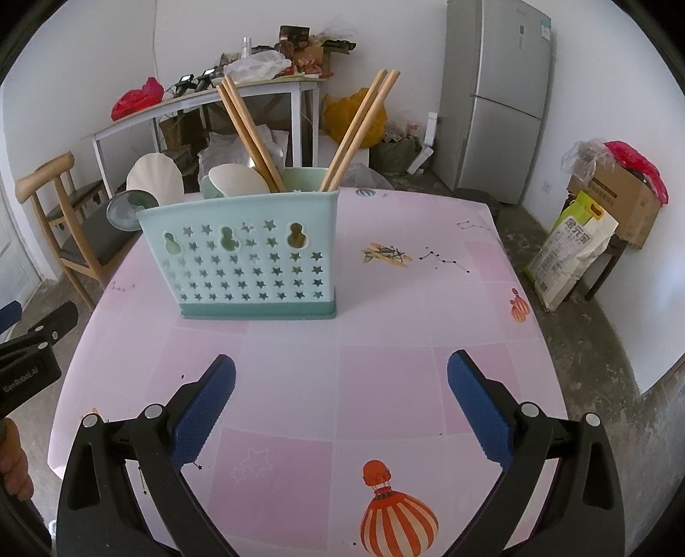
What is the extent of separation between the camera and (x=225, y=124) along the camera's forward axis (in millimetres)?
1605

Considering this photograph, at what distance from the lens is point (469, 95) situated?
3.871 feet

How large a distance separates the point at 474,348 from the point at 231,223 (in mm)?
266

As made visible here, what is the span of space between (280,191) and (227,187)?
2.26 inches

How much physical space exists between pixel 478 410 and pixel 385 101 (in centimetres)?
213.9

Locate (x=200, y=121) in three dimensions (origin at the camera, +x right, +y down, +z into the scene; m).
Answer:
(-1.082, -1.263, 1.557)

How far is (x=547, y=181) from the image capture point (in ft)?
4.303

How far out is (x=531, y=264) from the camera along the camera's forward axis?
3.284 feet

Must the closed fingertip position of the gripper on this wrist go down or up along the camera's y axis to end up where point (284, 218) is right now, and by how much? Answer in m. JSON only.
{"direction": "up", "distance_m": 0.087}

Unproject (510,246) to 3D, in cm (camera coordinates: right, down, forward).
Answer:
(96.3, -20.8, 125.1)

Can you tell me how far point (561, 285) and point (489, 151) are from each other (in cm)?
102.2

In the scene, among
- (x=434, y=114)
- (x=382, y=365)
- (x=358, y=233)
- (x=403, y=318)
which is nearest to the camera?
(x=382, y=365)

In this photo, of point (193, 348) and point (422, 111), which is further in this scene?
point (422, 111)

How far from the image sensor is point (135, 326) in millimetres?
255

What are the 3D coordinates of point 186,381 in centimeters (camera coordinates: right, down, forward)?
(-15.0, 9.6, 21.5)

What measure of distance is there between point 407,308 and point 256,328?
0.169 metres

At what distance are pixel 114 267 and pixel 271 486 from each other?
25.89 inches

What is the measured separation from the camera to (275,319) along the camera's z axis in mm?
276

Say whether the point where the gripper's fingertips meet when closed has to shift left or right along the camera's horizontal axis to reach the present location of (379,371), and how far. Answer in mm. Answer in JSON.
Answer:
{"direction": "right", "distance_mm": 37}

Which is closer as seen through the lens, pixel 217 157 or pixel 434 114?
pixel 217 157

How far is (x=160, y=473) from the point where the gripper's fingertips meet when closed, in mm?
101

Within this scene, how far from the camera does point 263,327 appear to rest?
0.269 m

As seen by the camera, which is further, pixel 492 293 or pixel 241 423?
pixel 492 293

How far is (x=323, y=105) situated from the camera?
1.532 metres

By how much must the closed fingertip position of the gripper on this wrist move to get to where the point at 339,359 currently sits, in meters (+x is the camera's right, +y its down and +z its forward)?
(-0.001, 0.036, 0.116)

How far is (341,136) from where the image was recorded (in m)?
1.488

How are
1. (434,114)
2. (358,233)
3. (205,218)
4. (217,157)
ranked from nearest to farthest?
1. (205,218)
2. (358,233)
3. (217,157)
4. (434,114)
